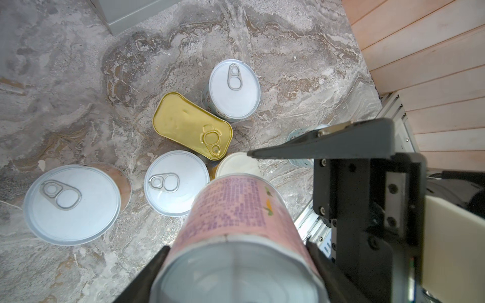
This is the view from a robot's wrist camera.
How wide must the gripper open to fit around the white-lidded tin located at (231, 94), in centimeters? ~7.5 centimeters
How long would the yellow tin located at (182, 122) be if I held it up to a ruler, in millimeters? ~101 millimeters
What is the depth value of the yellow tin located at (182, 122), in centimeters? ~21.9 centimeters
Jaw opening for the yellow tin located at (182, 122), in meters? ~0.052 meters
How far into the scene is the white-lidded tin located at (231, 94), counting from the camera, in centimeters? ~23.0 centimeters
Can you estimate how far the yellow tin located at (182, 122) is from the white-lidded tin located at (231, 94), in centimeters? ~7.4 centimeters
